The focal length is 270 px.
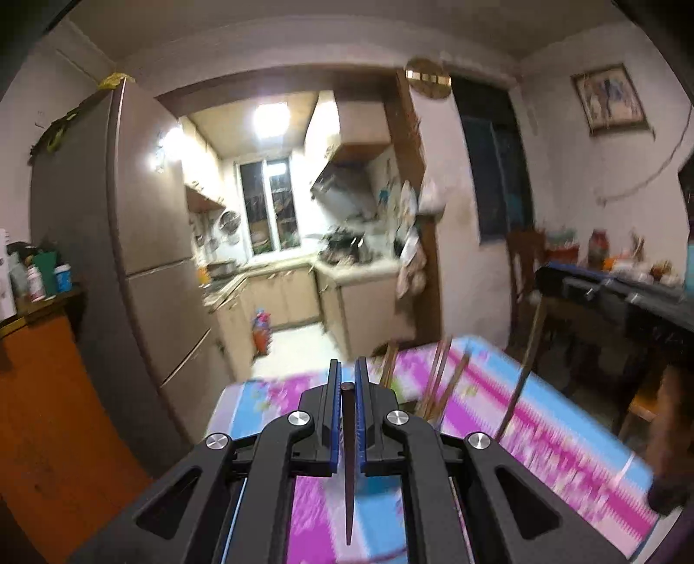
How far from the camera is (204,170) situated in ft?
6.957

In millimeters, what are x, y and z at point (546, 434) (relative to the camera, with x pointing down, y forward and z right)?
(259, 341, 374)

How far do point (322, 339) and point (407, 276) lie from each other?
1.423m

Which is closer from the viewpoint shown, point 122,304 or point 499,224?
point 122,304

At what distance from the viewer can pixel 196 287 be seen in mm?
1086

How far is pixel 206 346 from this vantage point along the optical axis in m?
1.073

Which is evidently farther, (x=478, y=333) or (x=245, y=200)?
(x=245, y=200)

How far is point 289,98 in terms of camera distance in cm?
184.6

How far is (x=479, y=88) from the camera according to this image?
148.3 centimetres

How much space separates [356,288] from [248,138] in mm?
2256

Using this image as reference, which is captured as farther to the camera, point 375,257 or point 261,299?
point 261,299

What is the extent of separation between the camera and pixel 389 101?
1.433 metres

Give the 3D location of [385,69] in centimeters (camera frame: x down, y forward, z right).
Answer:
(-139.0, 119.0, 24.3)

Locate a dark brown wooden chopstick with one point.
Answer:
(349,468)

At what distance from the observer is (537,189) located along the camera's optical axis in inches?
68.92

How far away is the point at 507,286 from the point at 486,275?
0.864 ft

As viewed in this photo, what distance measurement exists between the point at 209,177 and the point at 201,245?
0.888 metres

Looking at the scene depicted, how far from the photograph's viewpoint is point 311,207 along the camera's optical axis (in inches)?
135.20
